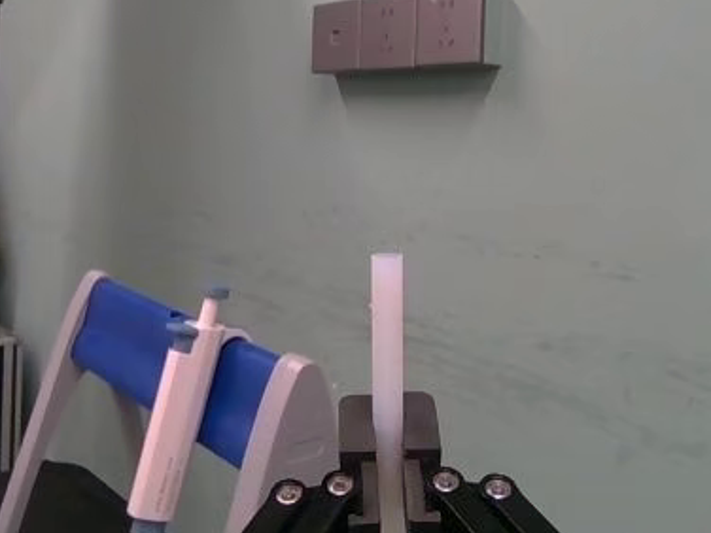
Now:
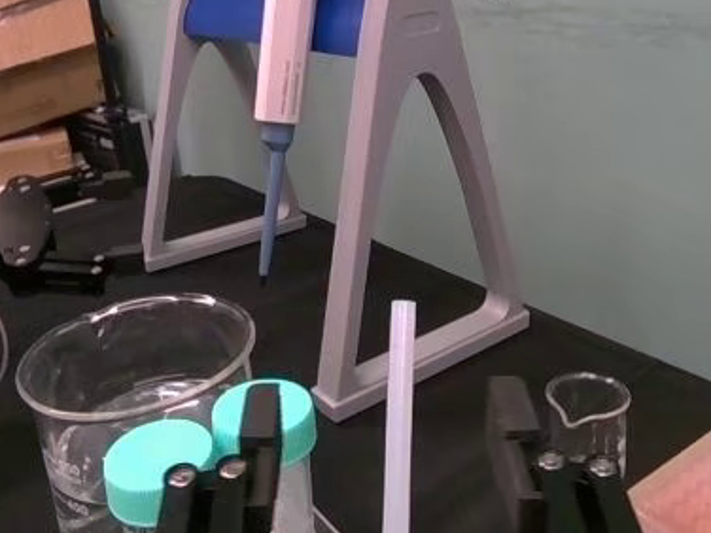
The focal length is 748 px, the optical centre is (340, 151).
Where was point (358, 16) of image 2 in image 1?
[246, 430]
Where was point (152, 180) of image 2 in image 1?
[8, 500]
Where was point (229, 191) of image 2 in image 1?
[88, 491]
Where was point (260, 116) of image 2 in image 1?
[133, 511]
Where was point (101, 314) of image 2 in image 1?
out of view
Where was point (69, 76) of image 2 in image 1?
out of view
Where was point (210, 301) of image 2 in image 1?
out of view
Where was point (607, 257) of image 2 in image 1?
out of view
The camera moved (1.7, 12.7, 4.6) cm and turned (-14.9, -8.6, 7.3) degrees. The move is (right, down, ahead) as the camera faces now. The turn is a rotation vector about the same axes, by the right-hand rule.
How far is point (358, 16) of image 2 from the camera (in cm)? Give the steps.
In image 1: (246, 430)
Lens distortion: small
Without the rotation = (246, 430) rotated by (14.9, 8.6, -7.3) degrees = (383, 225)
Parallax in y = 225 - 16 = 209 px
Pixels from centre = 225 - 151 = 74 px
Depth = (focal length × move down - pixels from centre × move ahead) / parallax = (748 × 12.7 - 74 × 4.6) / 209 = (9499.6 - 340.4) / 209 = 9159.2 / 209 = 43.8 cm
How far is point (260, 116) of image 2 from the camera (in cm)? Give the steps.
In image 1: (133, 511)
Lens distortion: small
Without the rotation = (133, 511) rotated by (14.9, 8.6, -7.3) degrees = (293, 302)
Parallax in y = 302 - 116 = 186 px
Pixels from centre = 302 - 151 = 151 px
Depth = (focal length × move down - pixels from centre × move ahead) / parallax = (748 × 12.7 - 151 × 4.6) / 186 = (9499.6 - 694.6) / 186 = 8805 / 186 = 47.3 cm
